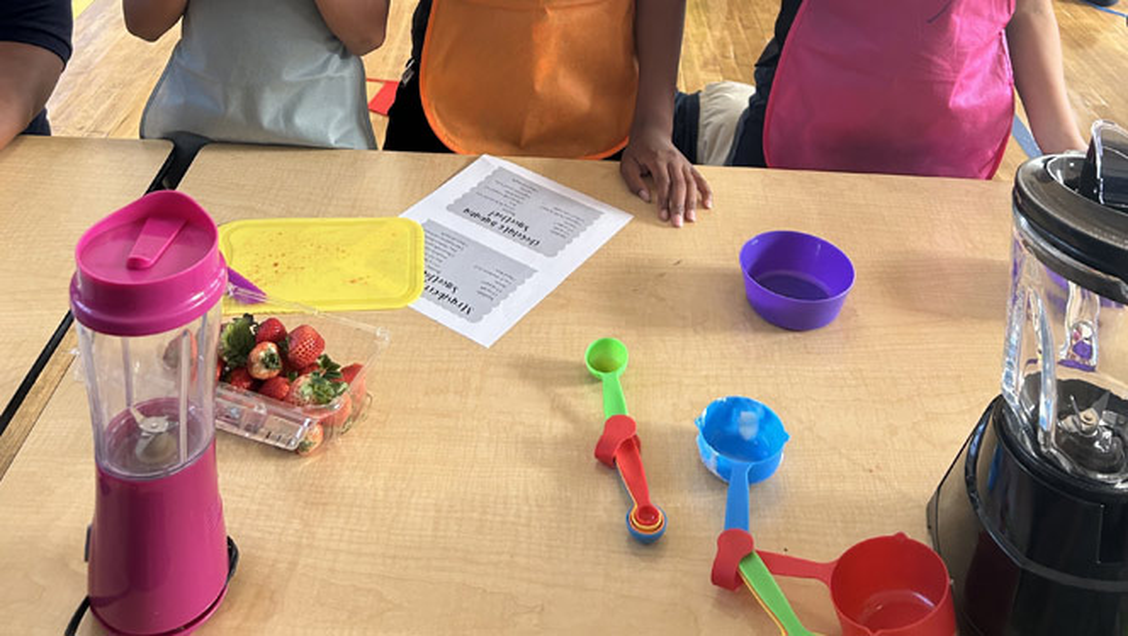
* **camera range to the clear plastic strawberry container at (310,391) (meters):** 1.24
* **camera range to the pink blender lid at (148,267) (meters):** 0.95
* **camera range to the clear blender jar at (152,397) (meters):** 1.03
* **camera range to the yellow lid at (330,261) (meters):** 1.45
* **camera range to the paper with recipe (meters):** 1.49
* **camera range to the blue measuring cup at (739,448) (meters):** 1.26
